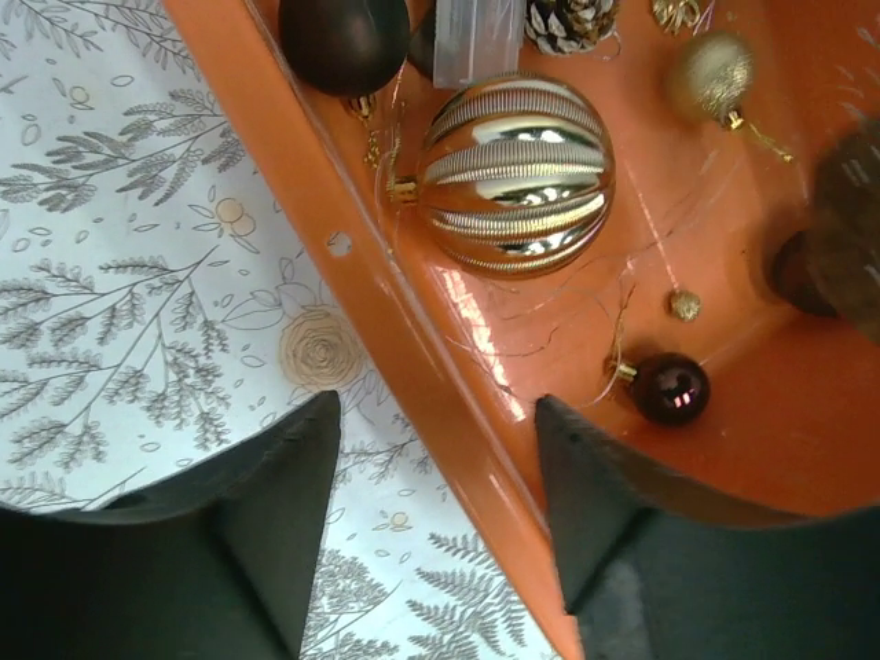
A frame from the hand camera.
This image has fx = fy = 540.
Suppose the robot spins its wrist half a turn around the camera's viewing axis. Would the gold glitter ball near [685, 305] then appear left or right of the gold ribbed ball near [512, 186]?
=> Left.
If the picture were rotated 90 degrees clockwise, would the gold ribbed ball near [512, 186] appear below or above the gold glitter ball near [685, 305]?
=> Above.
